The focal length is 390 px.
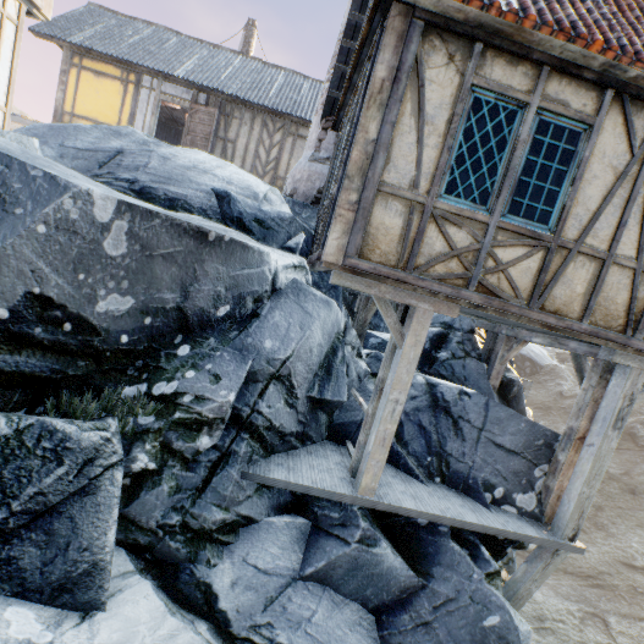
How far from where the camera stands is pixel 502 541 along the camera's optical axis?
6374 mm

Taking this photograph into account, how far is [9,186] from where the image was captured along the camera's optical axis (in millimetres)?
3201

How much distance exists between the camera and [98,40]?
1522 cm

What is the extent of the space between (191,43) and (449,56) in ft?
56.7

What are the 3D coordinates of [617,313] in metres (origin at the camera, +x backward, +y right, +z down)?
(-5.49, 3.96, -0.09)

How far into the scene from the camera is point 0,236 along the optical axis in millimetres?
3143

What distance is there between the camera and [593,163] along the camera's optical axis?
17.1 ft

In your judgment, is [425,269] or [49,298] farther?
[425,269]

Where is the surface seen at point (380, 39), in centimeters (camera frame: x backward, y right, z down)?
(-506, 69, -341)

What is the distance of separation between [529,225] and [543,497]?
14.8 ft

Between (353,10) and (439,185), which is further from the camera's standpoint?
(353,10)

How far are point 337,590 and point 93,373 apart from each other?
4644mm

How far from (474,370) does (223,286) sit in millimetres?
6447

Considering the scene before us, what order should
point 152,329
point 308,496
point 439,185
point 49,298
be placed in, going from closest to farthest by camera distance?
point 49,298 < point 152,329 < point 439,185 < point 308,496

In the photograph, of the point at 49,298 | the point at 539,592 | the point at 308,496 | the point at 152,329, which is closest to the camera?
the point at 49,298

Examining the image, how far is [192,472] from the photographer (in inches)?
193

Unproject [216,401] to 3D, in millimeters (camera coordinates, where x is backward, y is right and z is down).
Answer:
(-4675, -1298, 987)

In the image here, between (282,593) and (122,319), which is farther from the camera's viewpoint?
(282,593)

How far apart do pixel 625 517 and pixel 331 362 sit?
68.6 ft

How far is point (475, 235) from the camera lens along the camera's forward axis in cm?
515

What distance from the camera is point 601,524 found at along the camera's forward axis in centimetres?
1862

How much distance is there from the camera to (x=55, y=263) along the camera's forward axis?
11.6 ft

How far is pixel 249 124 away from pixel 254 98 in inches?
35.5
